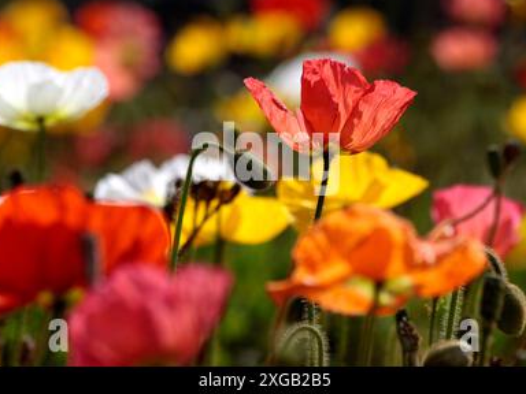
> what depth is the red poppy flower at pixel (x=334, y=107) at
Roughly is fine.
76 centimeters.
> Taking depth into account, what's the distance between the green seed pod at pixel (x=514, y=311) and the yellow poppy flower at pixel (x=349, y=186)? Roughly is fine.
14 centimeters.
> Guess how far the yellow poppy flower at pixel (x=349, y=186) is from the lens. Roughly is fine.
86 centimeters.
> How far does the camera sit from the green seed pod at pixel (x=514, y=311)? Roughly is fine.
75 centimeters.
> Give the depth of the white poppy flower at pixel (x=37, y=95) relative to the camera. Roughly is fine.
95 centimeters.
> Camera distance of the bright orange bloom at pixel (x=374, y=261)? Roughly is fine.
66 centimeters.
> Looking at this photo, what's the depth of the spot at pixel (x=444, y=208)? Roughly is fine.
86 centimeters.
